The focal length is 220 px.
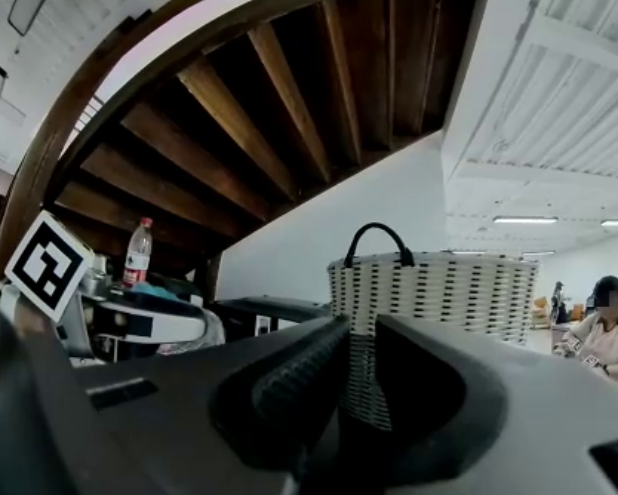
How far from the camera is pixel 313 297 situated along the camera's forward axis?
163.4 centimetres

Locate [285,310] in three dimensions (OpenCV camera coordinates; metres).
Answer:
(-0.122, 0.312, 1.139)

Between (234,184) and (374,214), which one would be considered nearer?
(234,184)

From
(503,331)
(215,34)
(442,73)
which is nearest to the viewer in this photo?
(503,331)

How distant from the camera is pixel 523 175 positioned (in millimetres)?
1760

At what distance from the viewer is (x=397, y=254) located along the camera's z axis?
331 millimetres

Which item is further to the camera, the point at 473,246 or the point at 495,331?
the point at 473,246

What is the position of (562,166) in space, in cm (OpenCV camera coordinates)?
(293.3, -85.1, 146.2)

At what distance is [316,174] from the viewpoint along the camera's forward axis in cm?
156.4

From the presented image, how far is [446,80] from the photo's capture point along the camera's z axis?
105.5 centimetres

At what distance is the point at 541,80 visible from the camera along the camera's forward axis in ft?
2.427

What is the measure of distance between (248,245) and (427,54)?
5.930ft

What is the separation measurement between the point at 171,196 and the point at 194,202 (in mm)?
187

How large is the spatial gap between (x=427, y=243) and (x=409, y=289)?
4.461 ft

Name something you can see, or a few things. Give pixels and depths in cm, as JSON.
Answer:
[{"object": "basket", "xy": [442, 283], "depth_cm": 28.5}]

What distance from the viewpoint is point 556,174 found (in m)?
1.595

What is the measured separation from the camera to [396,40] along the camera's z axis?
785 mm

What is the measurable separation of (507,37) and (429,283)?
4.267 ft
